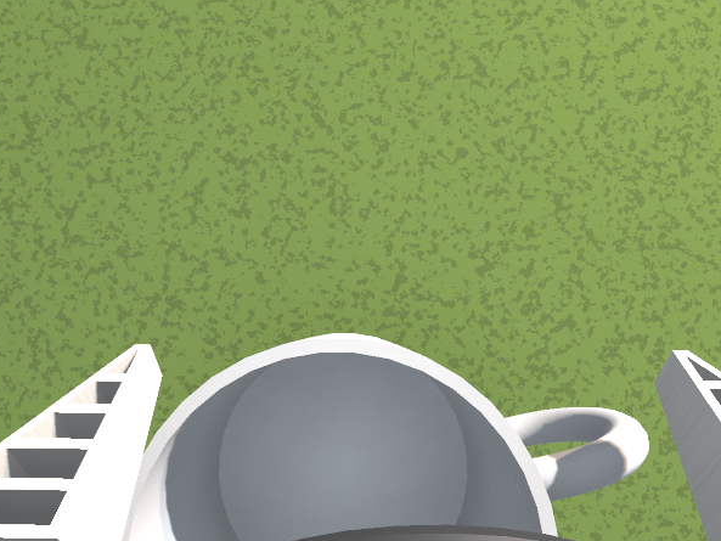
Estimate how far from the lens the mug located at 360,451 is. 0.194 m, roughly.
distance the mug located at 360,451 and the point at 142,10 That's roughly 0.182 m.
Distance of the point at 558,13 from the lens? About 0.215 m from the camera.
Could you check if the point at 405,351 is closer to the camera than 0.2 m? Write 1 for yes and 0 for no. 1
